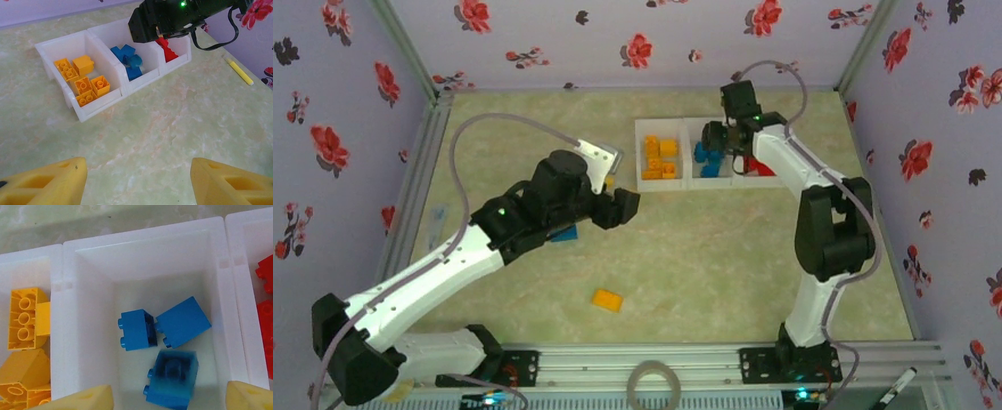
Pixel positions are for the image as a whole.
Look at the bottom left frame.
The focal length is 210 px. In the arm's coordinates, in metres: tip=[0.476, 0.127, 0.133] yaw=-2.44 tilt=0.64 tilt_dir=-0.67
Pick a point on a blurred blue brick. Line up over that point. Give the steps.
Blurred blue brick: at (171, 380)
Going straight down, the gripper lands at: (184, 372)
Offset right in the image ≈ -0.012 m
Offset up in the image ≈ -0.007 m
Image right, in the arm's axes = (cos(yaw), sin(yaw)) = (cos(-2.44), sin(-2.44)) = (-0.764, -0.645)
Image up, in the arm's axes = (-sin(yaw), cos(yaw)) = (0.645, -0.764)
Move = offset right · image right + offset up · image up = -0.012 · (-0.764, -0.645) + (-0.007) · (0.645, -0.764) = (0.005, 0.013) m
Target = tip + move = (0.476, 0.127) + (0.005, 0.013) = (0.481, 0.140) m
Length of the move = √(0.005² + 0.013²) = 0.014 m
Lined up before the move (within 0.02 m)? 0.014 < 0.02, so yes
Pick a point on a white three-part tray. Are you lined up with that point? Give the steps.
White three-part tray: at (226, 291)
Going straight down, the gripper lands at: (184, 372)
Offset right in the image ≈ 0.034 m
Offset up in the image ≈ 0.057 m
Image right, in the arm's axes = (cos(yaw), sin(yaw)) = (cos(-2.44), sin(-2.44)) = (-0.764, -0.645)
Image up, in the arm's axes = (-sin(yaw), cos(yaw)) = (0.645, -0.764)
Move = offset right · image right + offset up · image up = 0.034 · (-0.764, -0.645) + 0.057 · (0.645, -0.764) = (0.011, -0.065) m
Target = tip + move = (0.476, 0.127) + (0.011, -0.065) = (0.487, 0.062) m
Length of the move = √(0.011² + (-0.065)²) = 0.066 m
Lined up (within 0.02 m)? 0.066 ≥ 0.02, so no
